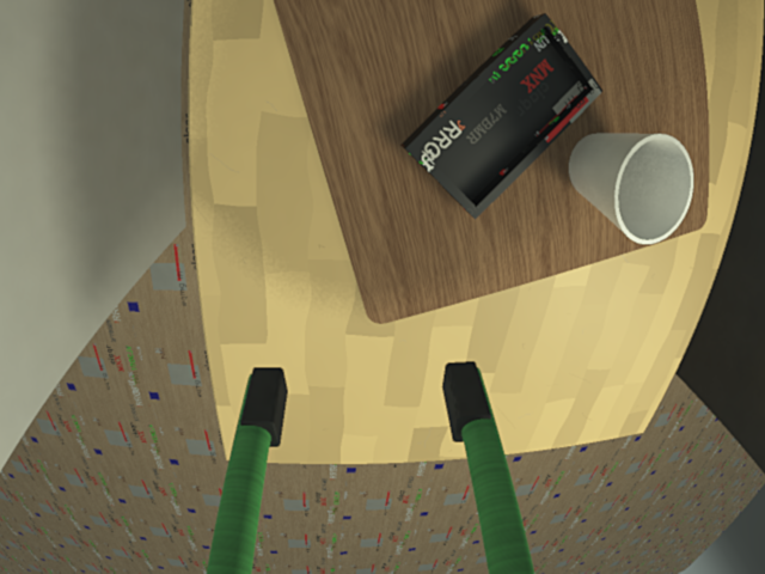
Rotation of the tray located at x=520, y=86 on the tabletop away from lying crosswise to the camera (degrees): 46°
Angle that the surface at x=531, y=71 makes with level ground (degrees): 0°
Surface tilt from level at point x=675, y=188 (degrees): 81°
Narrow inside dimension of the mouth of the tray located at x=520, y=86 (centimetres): 6.0 cm
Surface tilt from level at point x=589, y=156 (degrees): 81°
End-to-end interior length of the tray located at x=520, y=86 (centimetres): 13.1 cm
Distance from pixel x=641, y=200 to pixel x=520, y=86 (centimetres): 13.1 cm
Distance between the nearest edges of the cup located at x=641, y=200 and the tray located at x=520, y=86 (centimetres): 2.3 cm
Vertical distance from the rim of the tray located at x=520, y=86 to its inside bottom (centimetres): 1.3 cm
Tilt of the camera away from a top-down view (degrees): 27°
